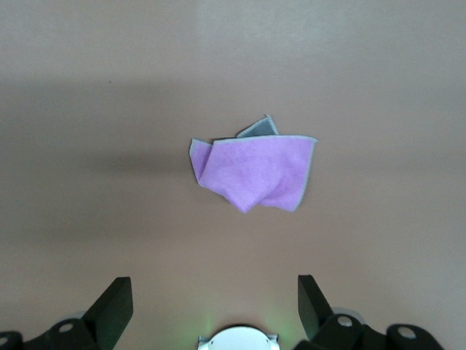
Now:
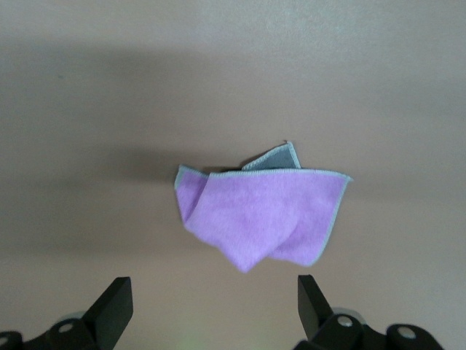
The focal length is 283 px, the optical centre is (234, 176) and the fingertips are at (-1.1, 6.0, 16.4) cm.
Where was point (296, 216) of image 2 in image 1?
[280, 172]
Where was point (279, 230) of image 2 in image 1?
[267, 180]
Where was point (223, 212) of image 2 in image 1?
[225, 169]
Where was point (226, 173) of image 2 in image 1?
[225, 140]
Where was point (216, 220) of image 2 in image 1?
[221, 175]
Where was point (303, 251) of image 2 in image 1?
[288, 198]
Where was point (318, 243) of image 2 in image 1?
[298, 191]
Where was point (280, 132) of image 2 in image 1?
[261, 109]
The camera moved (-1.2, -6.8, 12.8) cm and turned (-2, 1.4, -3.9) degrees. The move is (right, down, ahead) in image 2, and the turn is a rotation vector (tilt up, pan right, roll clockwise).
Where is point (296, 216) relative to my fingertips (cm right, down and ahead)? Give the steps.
In image 1: (280, 172)
Lens distortion: small
Without the rotation = (280, 172) rotated by (2, -1.4, 3.9) degrees = (273, 165)
Shift in y = 165 - 216 = -51 px
Pixels from centre = 165 - 176 = -11 px
Depth = (focal length * move down - pixels from centre * move ahead) / shift = (283 * (-6.8) - (-11) * 12.8) / (-51) = (-1924.4 - (-140.8)) / (-51) = -1783.6 / (-51) = 35.0 cm
Right of the camera = (x - centre x) * depth / focal length = (296 - 234) * 35.0 / 283 = 7.7 cm
Down from the camera = (y - centre y) * depth / focal length = (216 - 176) * 35.0 / 283 = 4.9 cm
From the fingertips = (right, down, depth) - fingertips = (7.7, 4.9, 35.0) - (-1.1, 6.0, 16.4) = (8.8, -1.1, 18.6) cm
Would closing now pinch that exact spot? no
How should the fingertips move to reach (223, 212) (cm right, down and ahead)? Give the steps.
In image 1: (225, 169)
Lens distortion: small
Without the rotation = (225, 169) rotated by (2, -1.4, 3.9) degrees = (219, 158)
Shift in y = 158 - 212 = -54 px
Pixels from centre = 158 - 176 = -18 px
Depth = (focal length * move down - pixels from centre * move ahead) / shift = (283 * (-6.8) - (-18) * 12.8) / (-54) = (-1924.4 - (-230.4)) / (-54) = -1694 / (-54) = 31.4 cm
Right of the camera = (x - centre x) * depth / focal length = (223 - 234) * 31.4 / 283 = -1.2 cm
Down from the camera = (y - centre y) * depth / focal length = (212 - 176) * 31.4 / 283 = 4.0 cm
From the fingertips = (right, down, depth) - fingertips = (-1.2, 4.0, 31.4) - (-1.1, 6.0, 16.4) = (-0.1, -2.0, 15.0) cm
Would closing now pinch that exact spot? no
